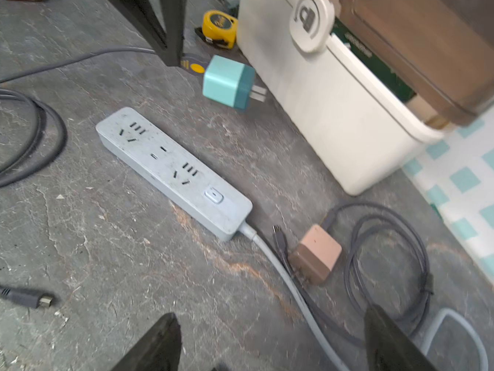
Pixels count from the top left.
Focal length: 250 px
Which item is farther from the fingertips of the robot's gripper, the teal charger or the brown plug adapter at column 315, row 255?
The teal charger.

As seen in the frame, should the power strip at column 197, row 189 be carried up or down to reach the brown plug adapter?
Down.

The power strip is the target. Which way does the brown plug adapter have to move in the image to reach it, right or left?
Left.

